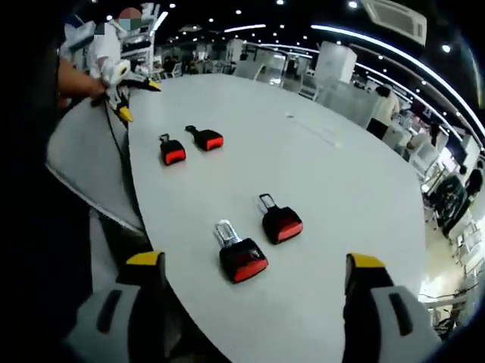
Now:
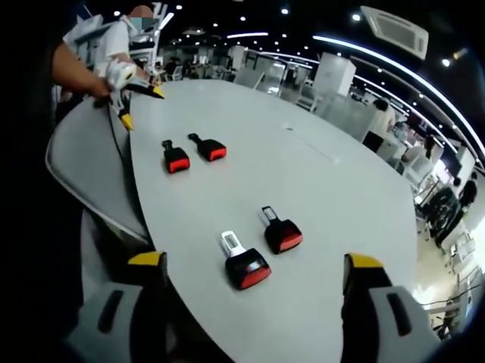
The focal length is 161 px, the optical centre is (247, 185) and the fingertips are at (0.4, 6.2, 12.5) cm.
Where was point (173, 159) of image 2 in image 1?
[169, 151]
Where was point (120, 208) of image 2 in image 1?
[120, 202]
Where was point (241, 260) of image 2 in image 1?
[236, 251]
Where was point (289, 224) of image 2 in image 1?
[288, 211]
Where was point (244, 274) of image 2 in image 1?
[239, 266]
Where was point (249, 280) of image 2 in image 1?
[245, 273]
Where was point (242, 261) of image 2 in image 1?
[237, 252]
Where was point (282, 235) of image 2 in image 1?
[280, 224]
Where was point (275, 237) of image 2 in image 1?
[273, 226]
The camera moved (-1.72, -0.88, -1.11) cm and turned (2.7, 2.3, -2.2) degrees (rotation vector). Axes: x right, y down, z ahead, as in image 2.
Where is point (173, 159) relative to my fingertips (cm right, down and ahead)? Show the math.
Match in image 1: (169, 151)
Lens distortion: too large to triangulate
Estimated depth ≈ 30.9 cm
Right of the camera ≈ -15.5 cm
Down from the camera ≈ -5.5 cm
From the fingertips = (right, down, depth) − fingertips = (-15.5, -5.5, 30.9) − (0.4, 6.2, 12.5) = (-15.9, -11.7, 18.4) cm
Would the fingertips close on that exact spot? no
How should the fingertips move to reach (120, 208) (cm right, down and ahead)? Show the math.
Match in image 1: (120, 202)
Lens distortion: too large to triangulate
Estimated depth ≈ 20.1 cm
Right of the camera ≈ -20.9 cm
Down from the camera ≈ 3.8 cm
From the fingertips = (right, down, depth) − fingertips = (-20.9, 3.8, 20.1) − (0.4, 6.2, 12.5) = (-21.3, -2.4, 7.6) cm
Would the fingertips close on that exact spot? no
